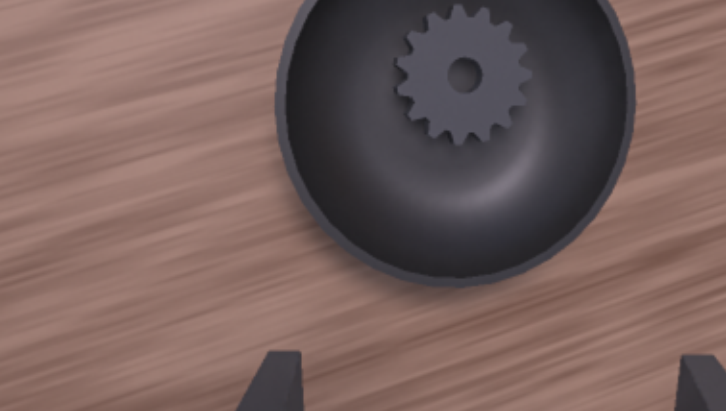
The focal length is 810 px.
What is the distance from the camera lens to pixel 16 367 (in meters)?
0.262

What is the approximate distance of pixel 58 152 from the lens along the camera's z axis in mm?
253

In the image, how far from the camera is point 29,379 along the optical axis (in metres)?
0.263

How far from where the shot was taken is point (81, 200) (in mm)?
256

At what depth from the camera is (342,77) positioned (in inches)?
10.02

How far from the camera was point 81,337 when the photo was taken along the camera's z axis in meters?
0.263

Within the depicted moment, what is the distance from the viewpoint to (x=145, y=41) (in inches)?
9.88

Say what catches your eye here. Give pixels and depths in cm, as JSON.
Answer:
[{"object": "gear", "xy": [436, 62], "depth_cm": 25.1}, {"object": "bowl", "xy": [438, 183], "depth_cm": 26.6}]
